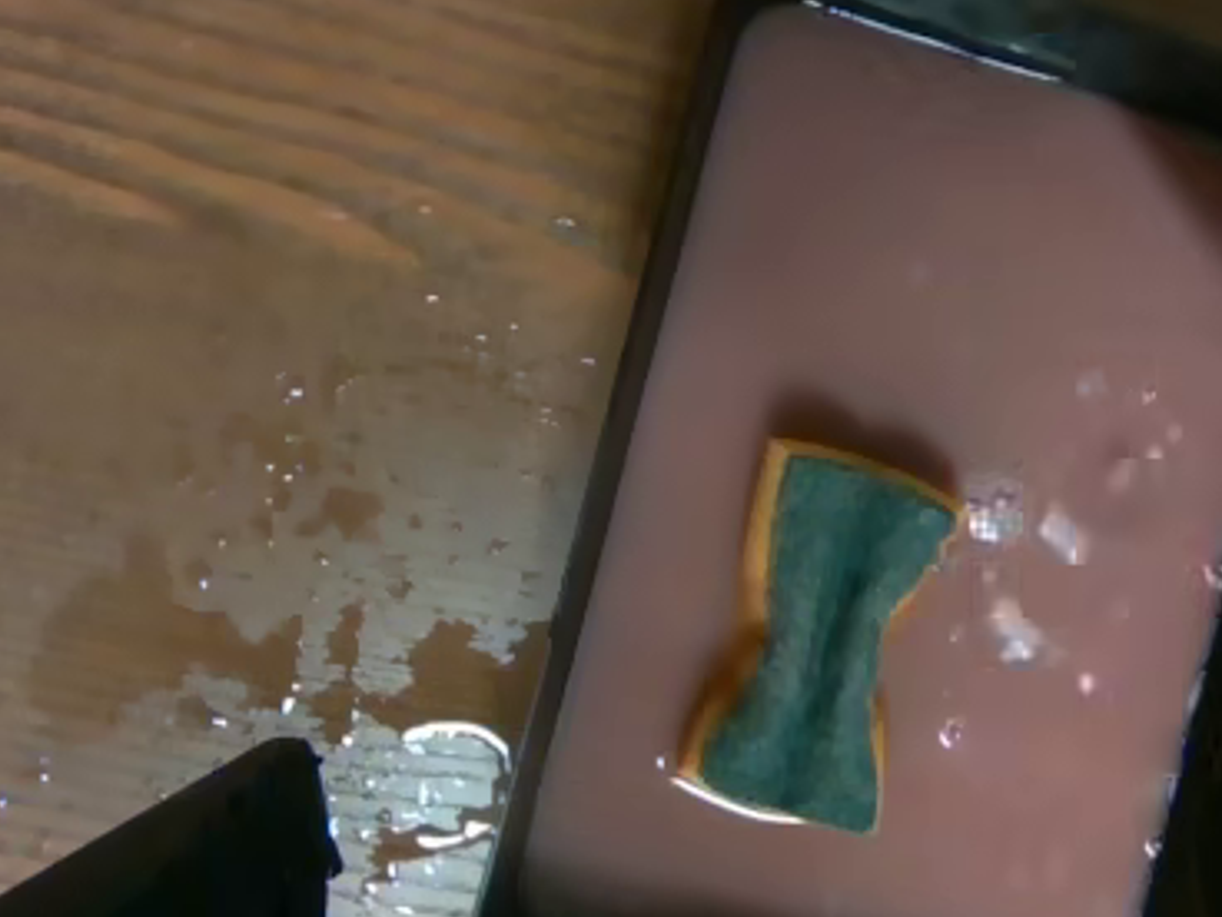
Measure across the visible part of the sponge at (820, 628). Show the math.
Physical size ≈ 9.9 cm
Endpoints: (771, 817), (865, 460)
Size in pixels = √((865 - 771)² + (817 - 460)²) = 369 px
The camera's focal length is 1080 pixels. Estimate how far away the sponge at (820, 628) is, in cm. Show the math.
Distance from the camera = focal length · physical size / size in pixels = 1080 · 9.9 / 369 = 29.0 cm
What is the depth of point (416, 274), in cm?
28.2
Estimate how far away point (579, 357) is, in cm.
28.8
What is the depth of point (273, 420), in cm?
28.0
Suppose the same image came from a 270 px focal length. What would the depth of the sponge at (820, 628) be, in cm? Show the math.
Distance from the camera = focal length · physical size / size in pixels = 270 · 9.9 / 369 = 7.2 cm
